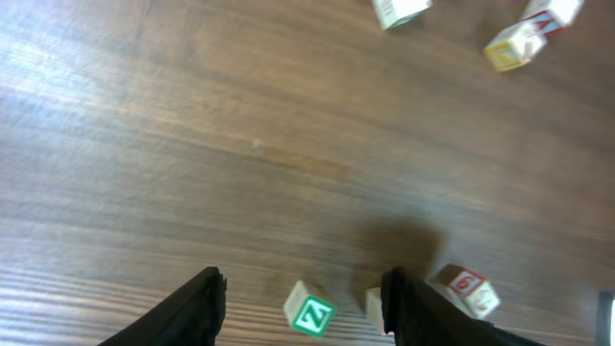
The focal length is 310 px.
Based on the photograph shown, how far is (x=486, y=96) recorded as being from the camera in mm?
312

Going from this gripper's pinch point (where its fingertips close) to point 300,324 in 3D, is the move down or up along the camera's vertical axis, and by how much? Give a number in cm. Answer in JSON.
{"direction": "down", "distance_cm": 5.7}

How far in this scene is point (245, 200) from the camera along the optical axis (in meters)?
0.258

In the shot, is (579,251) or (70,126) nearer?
(70,126)

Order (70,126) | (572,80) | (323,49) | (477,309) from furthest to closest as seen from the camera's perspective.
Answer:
(572,80) → (477,309) → (323,49) → (70,126)

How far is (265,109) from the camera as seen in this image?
257 millimetres

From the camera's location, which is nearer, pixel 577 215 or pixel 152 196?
pixel 152 196

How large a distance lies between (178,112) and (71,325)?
0.589 feet

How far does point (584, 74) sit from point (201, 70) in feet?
1.327

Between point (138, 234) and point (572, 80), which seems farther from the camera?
point (572, 80)

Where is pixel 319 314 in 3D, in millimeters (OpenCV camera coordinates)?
(7, 85, 188)

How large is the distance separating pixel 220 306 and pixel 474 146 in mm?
299

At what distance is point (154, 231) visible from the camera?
24.3cm

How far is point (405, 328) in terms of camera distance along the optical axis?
3.22 inches

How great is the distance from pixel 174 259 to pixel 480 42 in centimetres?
34.6

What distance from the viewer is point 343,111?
0.274 meters

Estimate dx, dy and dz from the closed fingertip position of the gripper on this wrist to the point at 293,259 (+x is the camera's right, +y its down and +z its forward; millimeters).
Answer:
(-12, 41, 178)

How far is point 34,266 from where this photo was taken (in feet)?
0.735

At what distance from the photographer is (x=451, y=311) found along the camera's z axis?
0.066 m

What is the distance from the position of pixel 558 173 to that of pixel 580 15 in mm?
172

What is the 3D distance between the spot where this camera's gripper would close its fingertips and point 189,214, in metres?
0.179

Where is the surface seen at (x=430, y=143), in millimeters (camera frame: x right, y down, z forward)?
(118, -29, 299)

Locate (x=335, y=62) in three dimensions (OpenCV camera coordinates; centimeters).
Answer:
(2.4, -9.6, 27.0)

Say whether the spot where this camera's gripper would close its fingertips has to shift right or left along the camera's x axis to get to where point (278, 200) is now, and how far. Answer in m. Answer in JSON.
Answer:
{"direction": "left", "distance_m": 0.024}

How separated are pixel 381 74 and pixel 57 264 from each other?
30.0 cm

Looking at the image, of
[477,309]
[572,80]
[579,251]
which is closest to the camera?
[477,309]

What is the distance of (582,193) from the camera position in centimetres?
35.5
